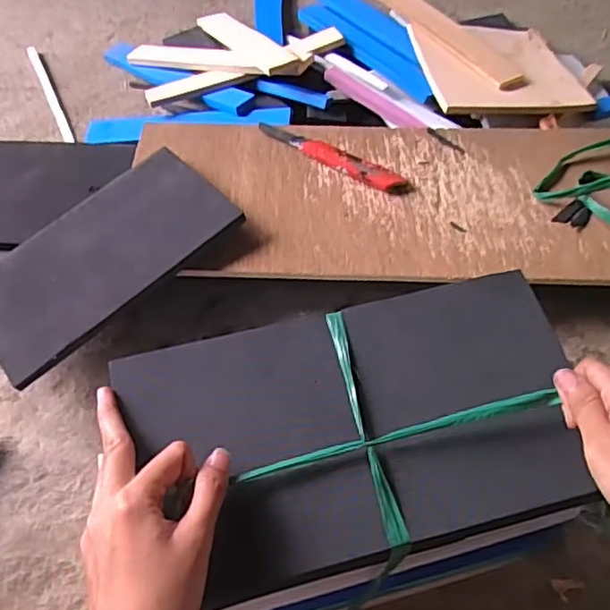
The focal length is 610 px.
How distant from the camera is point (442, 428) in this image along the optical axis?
1.172 ft

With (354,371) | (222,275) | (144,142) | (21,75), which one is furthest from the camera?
(21,75)

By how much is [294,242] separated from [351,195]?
94 mm

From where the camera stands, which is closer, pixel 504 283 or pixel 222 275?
pixel 504 283

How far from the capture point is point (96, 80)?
926 mm

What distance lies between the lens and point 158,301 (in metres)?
0.69

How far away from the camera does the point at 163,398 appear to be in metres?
0.38

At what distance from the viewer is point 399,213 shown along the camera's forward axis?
688 millimetres

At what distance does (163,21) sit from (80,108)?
238 millimetres

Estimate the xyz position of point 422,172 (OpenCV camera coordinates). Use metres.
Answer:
(0.139, -0.157, 0.718)

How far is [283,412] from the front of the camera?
37.6 centimetres

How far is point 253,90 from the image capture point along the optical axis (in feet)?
2.77

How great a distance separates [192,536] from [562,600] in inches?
15.63

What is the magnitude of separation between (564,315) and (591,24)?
56.9 cm

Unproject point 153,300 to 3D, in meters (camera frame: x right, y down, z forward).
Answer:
(-0.174, -0.006, 0.696)

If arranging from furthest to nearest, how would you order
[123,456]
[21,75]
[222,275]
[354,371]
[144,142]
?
[21,75] > [144,142] > [222,275] > [354,371] > [123,456]

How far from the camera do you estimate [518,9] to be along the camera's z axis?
1.00 m

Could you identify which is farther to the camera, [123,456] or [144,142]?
[144,142]

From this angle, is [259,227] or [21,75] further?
[21,75]

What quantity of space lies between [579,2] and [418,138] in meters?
0.50

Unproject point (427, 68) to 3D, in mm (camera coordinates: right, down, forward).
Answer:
(164, -315, 808)

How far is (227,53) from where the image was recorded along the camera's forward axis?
86.9 centimetres

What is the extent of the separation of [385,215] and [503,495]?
15.88 inches
